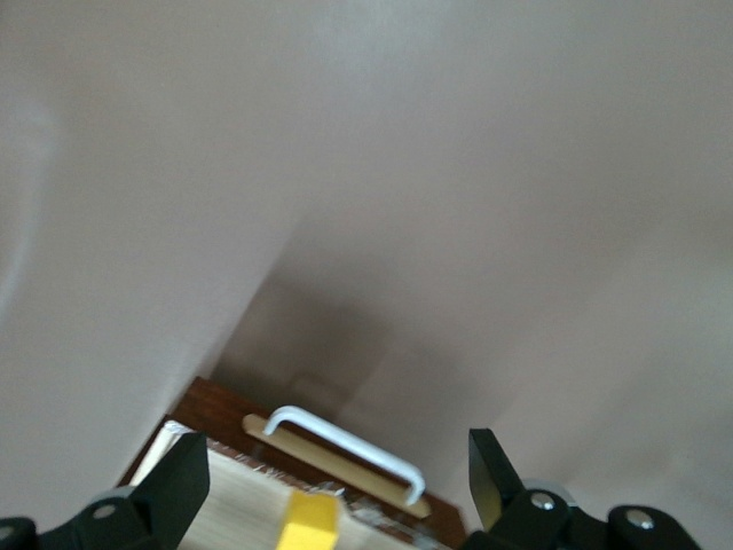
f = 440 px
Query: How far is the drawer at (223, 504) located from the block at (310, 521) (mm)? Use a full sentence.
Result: A string stretched from the drawer at (223, 504) to the block at (310, 521) would measure 104 mm.
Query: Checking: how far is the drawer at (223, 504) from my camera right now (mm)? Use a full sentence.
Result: The drawer at (223, 504) sits 460 mm from the camera.
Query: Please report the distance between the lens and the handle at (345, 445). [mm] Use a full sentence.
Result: From where the picture was taken, the handle at (345, 445) is about 412 mm away.
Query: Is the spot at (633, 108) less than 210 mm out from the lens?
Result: nope
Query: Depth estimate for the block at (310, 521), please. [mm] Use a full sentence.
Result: The distance from the camera to the block at (310, 521) comes out to 420 mm.
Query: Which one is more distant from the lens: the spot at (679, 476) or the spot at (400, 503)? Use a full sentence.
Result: In this photo, of the spot at (679, 476) and the spot at (400, 503), the more distant one is the spot at (679, 476).
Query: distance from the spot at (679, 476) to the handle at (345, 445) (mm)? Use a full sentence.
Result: The 3D distance between the spot at (679, 476) and the handle at (345, 445) comes to 531 mm.
